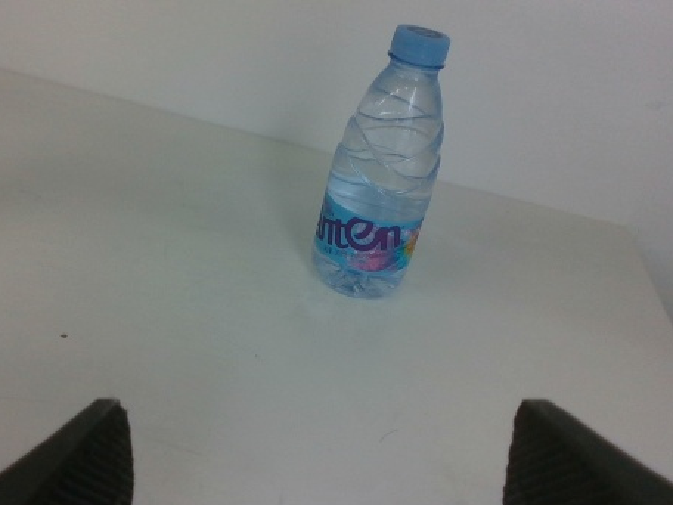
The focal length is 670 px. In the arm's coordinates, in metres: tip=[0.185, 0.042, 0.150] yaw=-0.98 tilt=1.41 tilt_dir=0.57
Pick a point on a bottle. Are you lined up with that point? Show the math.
Bottle: pixel (385, 163)
Where the gripper would land, going straight down: below the image
Offset right in the image ~ 0.055 m
Offset up in the image ~ 0.272 m
Image right, in the arm's axes = (cos(yaw), sin(yaw)) = (cos(-0.98), sin(-0.98)) = (0.557, -0.830)
Image up, in the arm's axes = (-sin(yaw), cos(yaw)) = (0.830, 0.557)
Move = offset right * image right + offset up * image up = 0.055 * (0.557, -0.830) + 0.272 * (0.830, 0.557) = (0.256, 0.106) m
Goal = tip + move = (0.185, 0.042) + (0.256, 0.106) = (0.441, 0.148) m
Distance to move = sqrt(0.256**2 + 0.106**2) = 0.277 m
Lined up (within 0.02 m)? 0.277 >= 0.02, so no
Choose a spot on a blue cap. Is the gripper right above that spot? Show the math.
Blue cap: pixel (418, 43)
Where the gripper would land, going straight down: below the image
Offset right in the image ~ 0.056 m
Offset up in the image ~ 0.281 m
Image right, in the arm's axes = (cos(yaw), sin(yaw)) = (cos(-0.98), sin(-0.98)) = (0.557, -0.830)
Image up, in the arm's axes = (-sin(yaw), cos(yaw)) = (0.830, 0.557)
Move = offset right * image right + offset up * image up = 0.056 * (0.557, -0.830) + 0.281 * (0.830, 0.557) = (0.264, 0.110) m
Goal = tip + move = (0.185, 0.042) + (0.264, 0.110) = (0.449, 0.152) m
Distance to move = sqrt(0.264**2 + 0.110**2) = 0.286 m
Lined up (within 0.02 m)? 0.286 >= 0.02, so no
